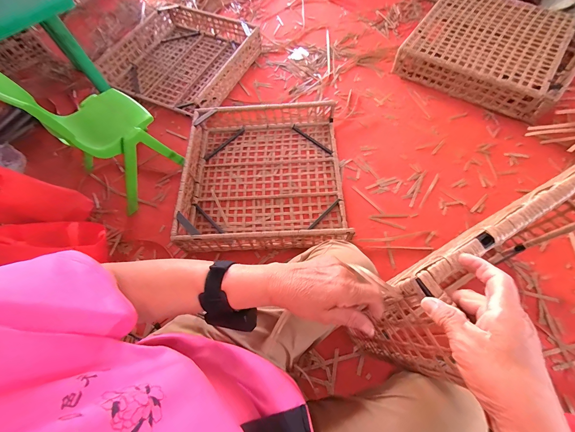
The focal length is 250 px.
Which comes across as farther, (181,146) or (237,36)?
(237,36)

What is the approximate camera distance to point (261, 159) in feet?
3.687

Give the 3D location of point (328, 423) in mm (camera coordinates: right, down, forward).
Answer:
(63, 323, 392)

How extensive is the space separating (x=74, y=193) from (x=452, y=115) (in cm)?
161.5

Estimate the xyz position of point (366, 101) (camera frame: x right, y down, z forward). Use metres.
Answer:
(0.398, -0.575, 1.258)

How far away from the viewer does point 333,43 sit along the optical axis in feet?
4.733

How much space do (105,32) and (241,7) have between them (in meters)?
0.795

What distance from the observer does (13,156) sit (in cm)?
104.0

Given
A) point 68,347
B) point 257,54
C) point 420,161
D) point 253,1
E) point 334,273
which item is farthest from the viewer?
point 253,1

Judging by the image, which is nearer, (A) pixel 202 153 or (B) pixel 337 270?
(B) pixel 337 270

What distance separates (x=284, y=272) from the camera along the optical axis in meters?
0.312

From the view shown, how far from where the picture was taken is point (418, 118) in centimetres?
119.2

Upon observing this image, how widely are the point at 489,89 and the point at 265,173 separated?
1.056m

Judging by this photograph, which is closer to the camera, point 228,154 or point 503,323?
point 503,323

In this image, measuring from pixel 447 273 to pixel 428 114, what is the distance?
3.879 feet

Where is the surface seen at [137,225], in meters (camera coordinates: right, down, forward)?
(-0.620, 0.040, 1.038)

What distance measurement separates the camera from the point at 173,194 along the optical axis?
1.043 metres

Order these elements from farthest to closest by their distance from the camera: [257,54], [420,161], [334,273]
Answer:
[257,54] > [420,161] > [334,273]

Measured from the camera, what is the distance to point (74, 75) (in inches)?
48.07

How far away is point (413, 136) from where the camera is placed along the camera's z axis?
1.148 metres

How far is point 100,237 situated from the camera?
779mm

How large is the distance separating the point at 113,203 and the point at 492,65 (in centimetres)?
171.0

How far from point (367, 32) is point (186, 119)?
3.868 feet
